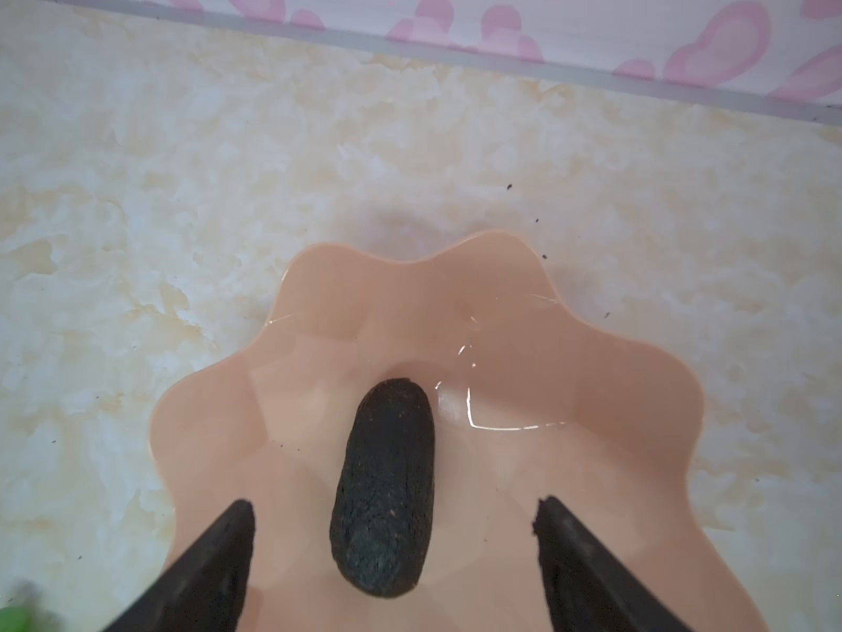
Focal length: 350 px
Question: Which side of the image, right or left, is nearer to the peach-pink scalloped fruit bowl near (568, 411)?
Answer: Right.

Question: Which vertical line of a 3x3 composition grid lies closer to the peach-pink scalloped fruit bowl near (568, 411): right or left?
Answer: Right.

